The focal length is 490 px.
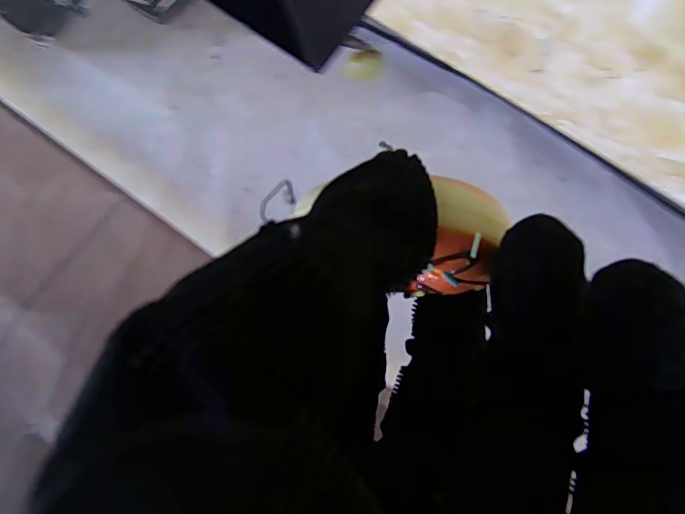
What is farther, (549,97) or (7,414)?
(7,414)

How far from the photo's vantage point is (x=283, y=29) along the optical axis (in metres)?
0.31

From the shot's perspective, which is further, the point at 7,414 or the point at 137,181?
the point at 137,181

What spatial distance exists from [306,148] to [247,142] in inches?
2.83

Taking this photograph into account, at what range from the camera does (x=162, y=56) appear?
656 millimetres

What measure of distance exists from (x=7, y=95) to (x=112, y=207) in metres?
0.26

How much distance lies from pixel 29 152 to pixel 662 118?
0.68m

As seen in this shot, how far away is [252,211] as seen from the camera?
1.791 ft

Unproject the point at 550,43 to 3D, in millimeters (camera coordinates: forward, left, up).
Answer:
(384, -164, 167)

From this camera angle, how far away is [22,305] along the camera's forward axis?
1.798ft

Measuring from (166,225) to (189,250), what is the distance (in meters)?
0.04

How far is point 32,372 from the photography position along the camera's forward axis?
52.0 cm

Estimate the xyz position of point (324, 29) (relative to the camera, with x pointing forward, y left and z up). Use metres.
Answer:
(0.300, 0.010, 0.136)

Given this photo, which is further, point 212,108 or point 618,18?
point 212,108

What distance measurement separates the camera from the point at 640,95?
1.189ft

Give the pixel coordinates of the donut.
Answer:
(467,245)

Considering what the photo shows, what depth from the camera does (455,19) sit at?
1.445 feet

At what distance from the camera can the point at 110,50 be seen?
673mm
